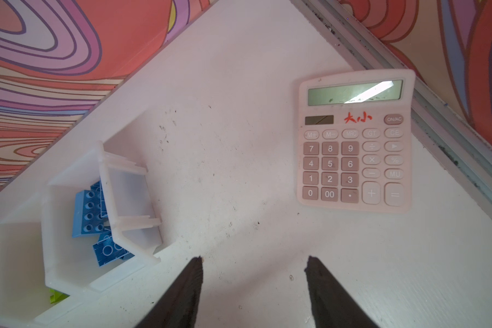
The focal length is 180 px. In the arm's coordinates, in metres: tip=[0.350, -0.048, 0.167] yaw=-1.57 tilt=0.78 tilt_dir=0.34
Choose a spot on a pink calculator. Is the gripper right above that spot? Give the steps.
Pink calculator: pixel (354, 142)
Spot straight below the gripper: (288, 234)
Error right in the picture ~ 0.085 m
Error up in the picture ~ 0.098 m
Picture right, in the arm's axes = (cos(yaw), sin(yaw)) = (cos(-1.57), sin(-1.57)) = (0.001, -1.000)
Picture up, in the arm's axes = (-sin(yaw), cos(yaw)) = (1.000, 0.001)
Move = error right * picture right + error up * picture up = 0.085 * (0.001, -1.000) + 0.098 * (1.000, 0.001) = (0.098, -0.085) m
Goal = tip + move = (0.350, -0.048) + (0.098, -0.085) = (0.448, -0.133) m
Length of the move = sqrt(0.098**2 + (-0.085)**2) = 0.130 m
Lined up (within 0.02 m)? 0.130 >= 0.02, so no
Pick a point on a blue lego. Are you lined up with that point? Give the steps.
Blue lego: pixel (88, 220)
Spot straight below the gripper: (288, 234)
Error right in the picture ~ -0.293 m
Error up in the picture ~ 0.018 m
Picture right, in the arm's axes = (cos(yaw), sin(yaw)) = (cos(-1.57), sin(-1.57)) = (0.001, -1.000)
Picture up, in the arm's axes = (-sin(yaw), cos(yaw)) = (1.000, 0.001)
Move = error right * picture right + error up * picture up = -0.293 * (0.001, -1.000) + 0.018 * (1.000, 0.001) = (0.018, 0.293) m
Goal = tip + move = (0.350, -0.048) + (0.018, 0.293) = (0.368, 0.245) m
Length of the move = sqrt(0.018**2 + 0.293**2) = 0.294 m
Lined up (within 0.02 m)? 0.294 >= 0.02, so no
